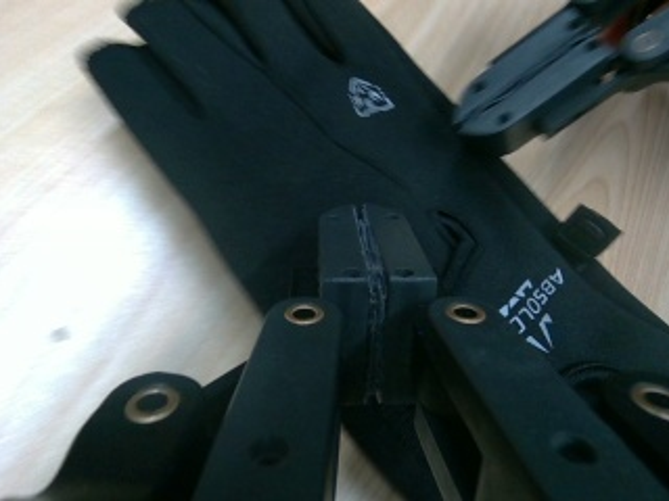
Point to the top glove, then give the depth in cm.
(x=302, y=134), 12 centimetres

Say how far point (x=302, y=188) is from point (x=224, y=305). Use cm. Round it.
4 centimetres

